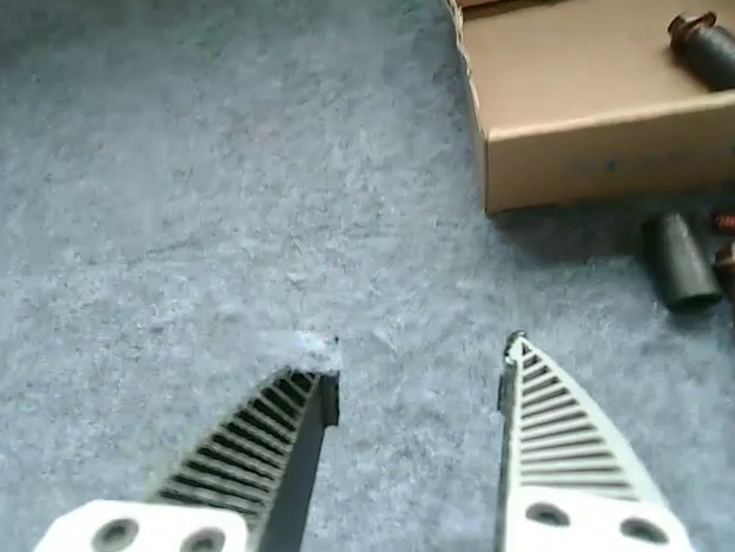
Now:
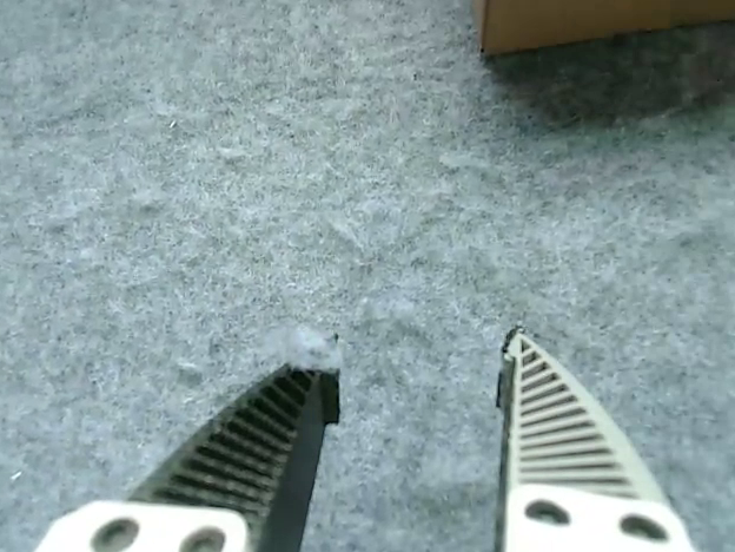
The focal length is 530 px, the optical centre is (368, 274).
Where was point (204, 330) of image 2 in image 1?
hidden
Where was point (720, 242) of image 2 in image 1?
[671, 351]
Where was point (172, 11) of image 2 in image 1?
[259, 172]
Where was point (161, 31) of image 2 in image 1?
[251, 185]
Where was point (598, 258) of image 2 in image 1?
[579, 362]
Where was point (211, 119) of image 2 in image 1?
[284, 249]
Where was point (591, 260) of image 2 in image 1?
[574, 362]
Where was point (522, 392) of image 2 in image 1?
on the gripper
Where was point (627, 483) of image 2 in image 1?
on the gripper
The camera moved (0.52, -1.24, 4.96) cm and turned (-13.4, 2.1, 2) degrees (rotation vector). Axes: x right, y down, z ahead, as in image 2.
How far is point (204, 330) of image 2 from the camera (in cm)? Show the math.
Same point in image 1: hidden, so can't triangulate
Depth by eye ≈ 16.4 cm
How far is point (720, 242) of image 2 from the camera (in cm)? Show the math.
Same point in image 1: (671, 351)
Lens distortion: small
With the camera's turn undone = (671, 351) rotated by (13.4, -2.1, -2) degrees = (645, 216)
Disparity in x = 645 - 720 = -75 px
Pixels from centre = 645 - 368 = 277 px
Depth = (focal length × move right - pixels from centre × move ahead) / disparity = (530 × 0.52 - 277 × 4.96) / (-75) = (275.6 - 1373.92) / (-75) = -1098.32 / (-75) = 14.6 cm
